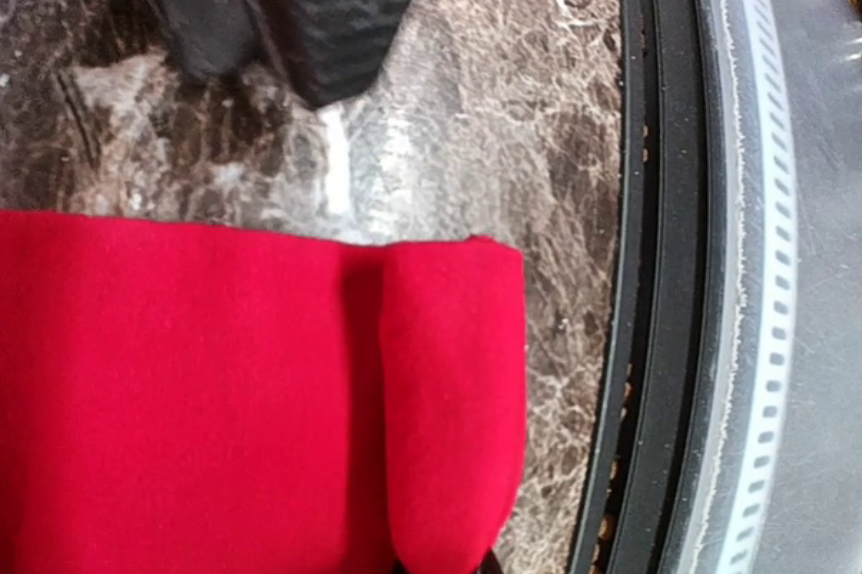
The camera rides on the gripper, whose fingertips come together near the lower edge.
Is the black edge rail @ column 655, row 339 located on the left relative to the gripper in this image?
=> No
the depth at the red fabric @ column 199, row 441, in millimeters? No need to be exact. Just the number.
=> 75
What lateral and vertical jog brings the TCP onto the line toward the red fabric @ column 199, row 441, in millimeters? No need to be exact. Just the number. Use signs: + is right and up.
=> [-42, 32]
